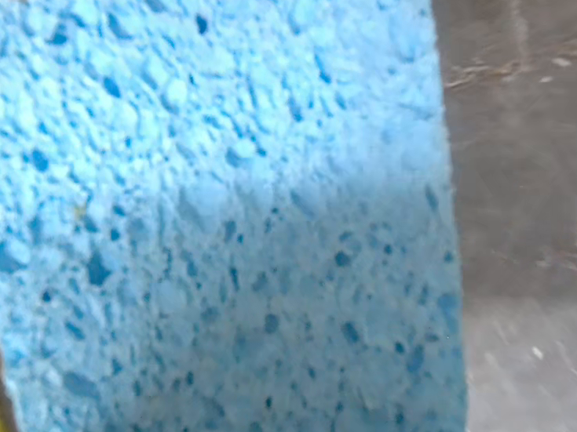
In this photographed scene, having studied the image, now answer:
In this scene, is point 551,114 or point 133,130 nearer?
point 133,130

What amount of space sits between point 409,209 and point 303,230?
0.02 metres

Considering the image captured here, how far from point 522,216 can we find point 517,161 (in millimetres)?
17

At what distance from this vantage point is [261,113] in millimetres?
80

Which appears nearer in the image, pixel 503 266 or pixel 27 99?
pixel 27 99

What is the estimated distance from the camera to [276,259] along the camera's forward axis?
0.275 ft

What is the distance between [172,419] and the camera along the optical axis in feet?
0.28

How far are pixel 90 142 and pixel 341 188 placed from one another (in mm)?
39

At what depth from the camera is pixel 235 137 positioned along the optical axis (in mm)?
80

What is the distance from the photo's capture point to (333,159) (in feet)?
0.26

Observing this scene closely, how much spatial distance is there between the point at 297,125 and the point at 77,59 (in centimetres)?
3.5

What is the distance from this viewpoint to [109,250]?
0.272ft

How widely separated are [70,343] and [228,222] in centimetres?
3.1

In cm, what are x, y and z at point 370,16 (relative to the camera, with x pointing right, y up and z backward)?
(1.2, 2.8, -7.8)

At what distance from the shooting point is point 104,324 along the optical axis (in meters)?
0.08

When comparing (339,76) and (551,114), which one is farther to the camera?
(551,114)

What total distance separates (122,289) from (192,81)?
3.3 cm

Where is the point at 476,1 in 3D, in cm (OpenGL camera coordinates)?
(6.1, 6.6, -17.3)

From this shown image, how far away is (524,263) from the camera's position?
0.18 metres

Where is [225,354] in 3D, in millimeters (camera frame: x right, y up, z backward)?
(-10, -21, -86)

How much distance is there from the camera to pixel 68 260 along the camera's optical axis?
8.3 cm
